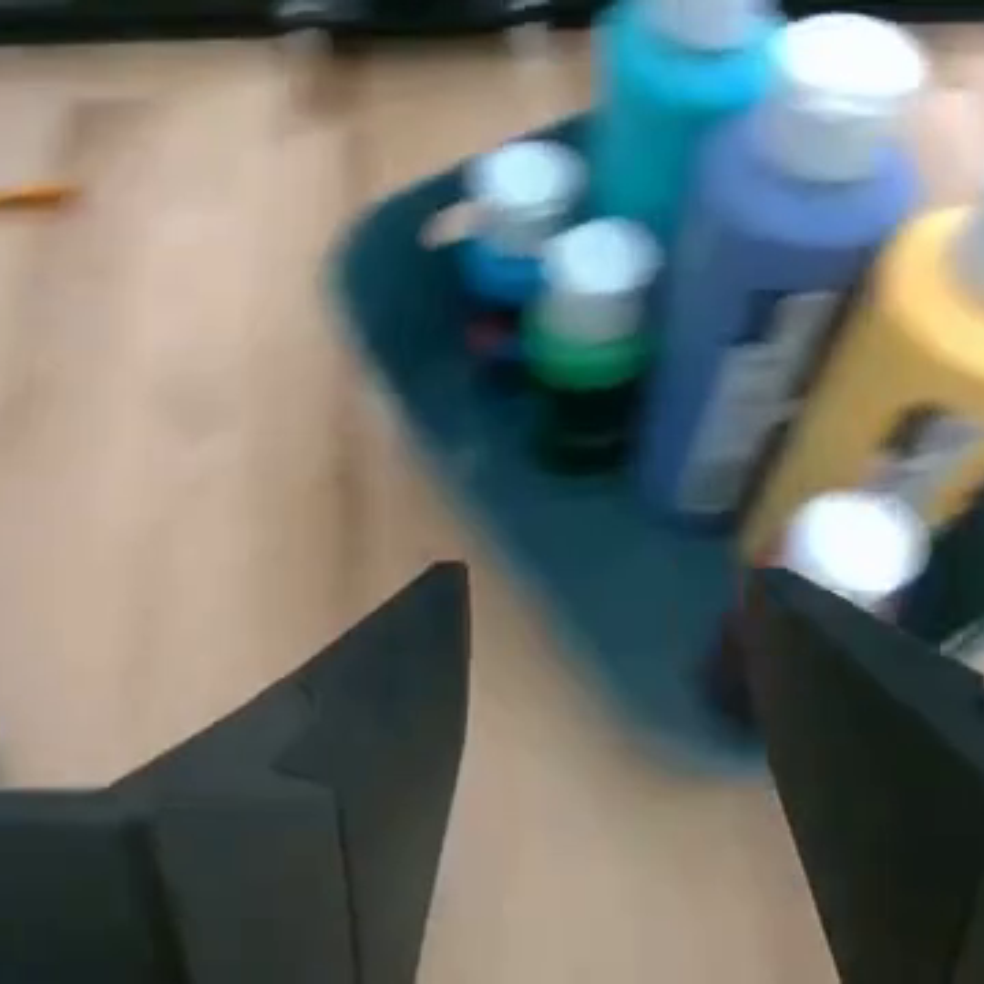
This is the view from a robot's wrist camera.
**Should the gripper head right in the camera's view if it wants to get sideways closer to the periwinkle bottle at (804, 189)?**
Yes.

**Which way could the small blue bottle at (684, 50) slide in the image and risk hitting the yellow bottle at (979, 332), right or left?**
Right.

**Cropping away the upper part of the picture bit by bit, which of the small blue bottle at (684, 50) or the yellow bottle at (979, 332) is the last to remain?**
The yellow bottle.

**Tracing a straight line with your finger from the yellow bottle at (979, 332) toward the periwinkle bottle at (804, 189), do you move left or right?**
Left.

